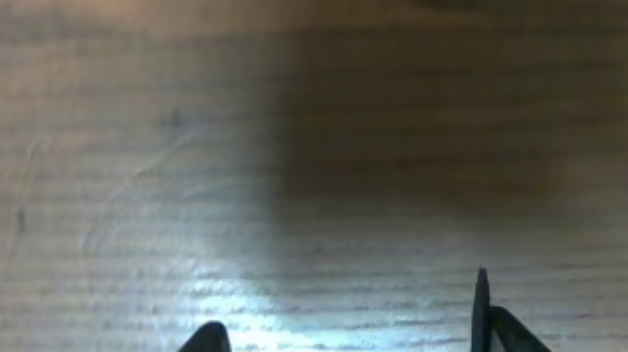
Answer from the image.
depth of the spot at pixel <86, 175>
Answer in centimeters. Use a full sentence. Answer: The estimated depth of the spot at pixel <86, 175> from the camera is 13.1 centimeters.
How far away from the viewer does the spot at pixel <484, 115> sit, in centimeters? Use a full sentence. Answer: From where the picture was taken, the spot at pixel <484, 115> is about 12.1 centimeters away.
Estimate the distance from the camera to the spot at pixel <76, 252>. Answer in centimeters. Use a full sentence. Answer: The photo places the spot at pixel <76, 252> at a depth of 13.4 centimeters.
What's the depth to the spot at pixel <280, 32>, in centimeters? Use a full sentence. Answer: From the viewpoint of this photo, the spot at pixel <280, 32> is 12.3 centimeters away.
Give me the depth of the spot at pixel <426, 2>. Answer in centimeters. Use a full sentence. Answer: The range from the camera to the spot at pixel <426, 2> is 11.9 centimeters.
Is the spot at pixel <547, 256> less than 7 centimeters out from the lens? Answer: No
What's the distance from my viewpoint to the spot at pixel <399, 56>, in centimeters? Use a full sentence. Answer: Along the camera's viewing axis, the spot at pixel <399, 56> is 12.1 centimeters out.
